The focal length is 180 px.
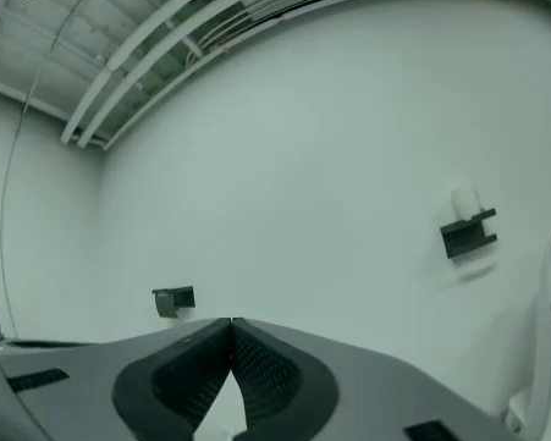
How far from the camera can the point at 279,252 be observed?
0.668m

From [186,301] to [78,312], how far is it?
3.828 ft

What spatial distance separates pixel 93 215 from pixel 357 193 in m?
2.033

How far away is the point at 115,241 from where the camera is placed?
3.416 feet

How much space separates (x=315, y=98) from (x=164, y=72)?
154.9 cm

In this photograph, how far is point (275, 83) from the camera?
0.841 meters

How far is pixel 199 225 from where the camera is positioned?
80.5 cm

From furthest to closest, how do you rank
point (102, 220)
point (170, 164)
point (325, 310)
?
point (102, 220) → point (170, 164) → point (325, 310)

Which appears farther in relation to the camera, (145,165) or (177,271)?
(145,165)

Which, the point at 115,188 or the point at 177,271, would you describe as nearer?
the point at 177,271

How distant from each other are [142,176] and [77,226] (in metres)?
0.857

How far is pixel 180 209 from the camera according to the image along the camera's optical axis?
0.867 metres

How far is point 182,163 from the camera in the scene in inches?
36.86

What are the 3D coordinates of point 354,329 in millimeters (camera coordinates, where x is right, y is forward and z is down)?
(267, 538, 341)

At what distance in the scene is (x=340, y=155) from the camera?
67.1 cm

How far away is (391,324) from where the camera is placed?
0.508 meters

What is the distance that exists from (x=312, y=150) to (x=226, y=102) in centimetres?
61.0

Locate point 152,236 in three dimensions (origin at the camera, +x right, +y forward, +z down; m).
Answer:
(-0.703, 0.905, 0.089)

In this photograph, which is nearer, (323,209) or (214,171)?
(323,209)

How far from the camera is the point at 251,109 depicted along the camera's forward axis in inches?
33.60

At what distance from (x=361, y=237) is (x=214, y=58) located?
61.49 inches

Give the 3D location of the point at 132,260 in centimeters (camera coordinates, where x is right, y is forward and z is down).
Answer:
(-89.5, 93.1, 25.7)

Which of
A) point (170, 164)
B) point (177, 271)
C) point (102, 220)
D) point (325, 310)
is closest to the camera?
point (325, 310)
